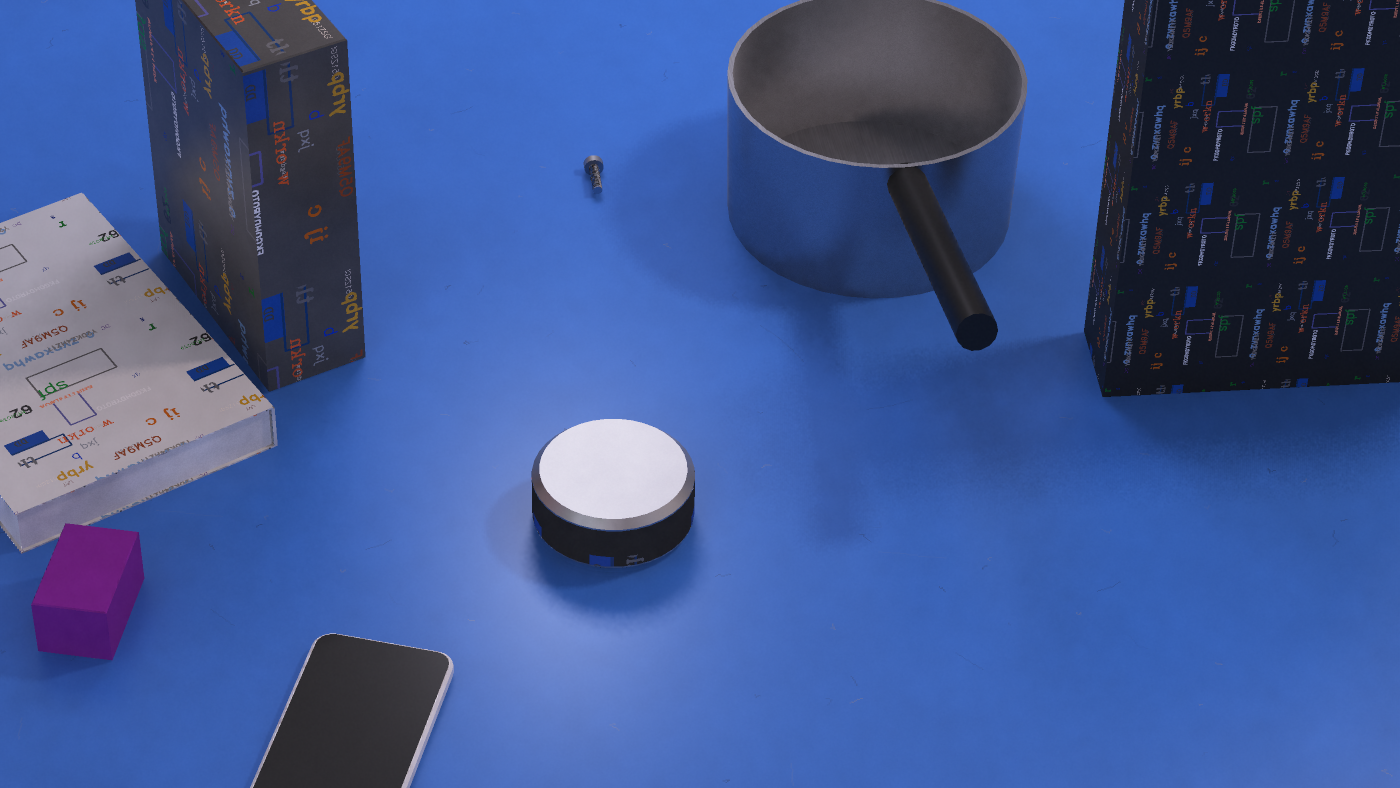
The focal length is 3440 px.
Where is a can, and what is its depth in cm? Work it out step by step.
Position in the image: (613, 493)
Edges: (532, 493), (694, 493)
Apparent size = 694 - 532 = 162 px
Actual size ≈ 8.4 cm
Depth = focal length · actual size / apparent size = 3440 · 8.4 / 162 = 178.4 cm
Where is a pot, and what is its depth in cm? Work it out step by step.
Position in the image: (881, 114)
Edges: (727, 147), (1014, 182)
Apparent size = √((1014 - 727)² + (182 - 147)²) = 289 px
Actual size ≈ 16.3 cm
Depth = focal length · actual size / apparent size = 3440 · 16.3 / 289 = 194.0 cm
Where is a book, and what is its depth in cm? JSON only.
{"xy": [105, 379], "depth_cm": 184.1}
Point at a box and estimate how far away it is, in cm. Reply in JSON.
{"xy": [258, 175], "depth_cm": 178.1}
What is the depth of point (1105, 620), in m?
1.759
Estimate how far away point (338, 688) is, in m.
1.700
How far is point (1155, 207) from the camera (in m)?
1.802
